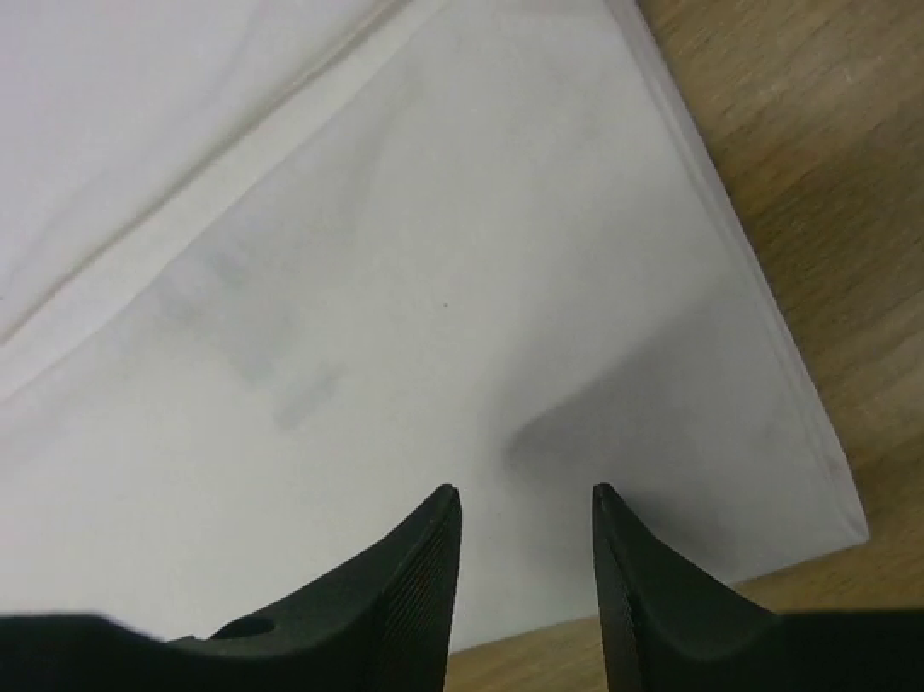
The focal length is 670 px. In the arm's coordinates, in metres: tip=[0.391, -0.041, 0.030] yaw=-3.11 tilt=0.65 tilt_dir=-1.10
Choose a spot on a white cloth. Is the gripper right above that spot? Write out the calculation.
White cloth: pixel (467, 268)
Spot straight below the gripper: (546, 473)
Gap right in the picture ≈ -0.018 m
Gap up in the picture ≈ 0.049 m
Picture right, in the arm's axes = (cos(yaw), sin(yaw)) = (cos(-3.11), sin(-3.11)) = (-1.000, -0.032)
Picture up, in the arm's axes = (-sin(yaw), cos(yaw)) = (0.032, -1.000)
Move = gap right × picture right + gap up × picture up = -0.018 × (-1.000, -0.032) + 0.049 × (0.032, -1.000) = (0.020, -0.048) m
New position = tip + move = (0.391, -0.041) + (0.020, -0.048) = (0.411, -0.089) m
Length of the move = √(0.020² + (-0.048)²) = 0.052 m
Lined up (within 0.02 m)? 0.052 ≥ 0.02, so no
